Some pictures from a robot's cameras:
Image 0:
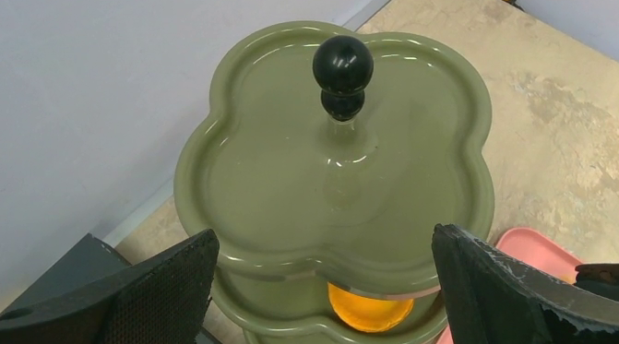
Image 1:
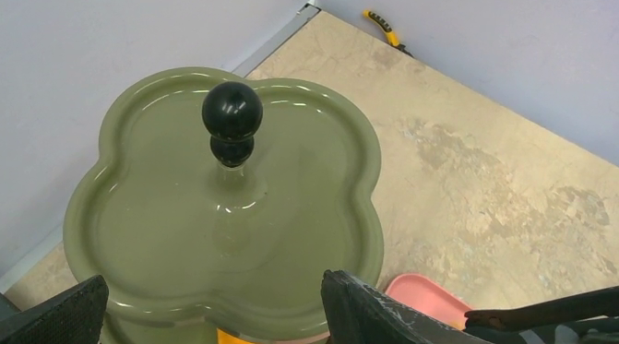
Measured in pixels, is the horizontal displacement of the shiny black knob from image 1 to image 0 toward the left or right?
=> right
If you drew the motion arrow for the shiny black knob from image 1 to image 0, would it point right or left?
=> right
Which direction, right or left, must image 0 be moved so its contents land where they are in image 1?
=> left
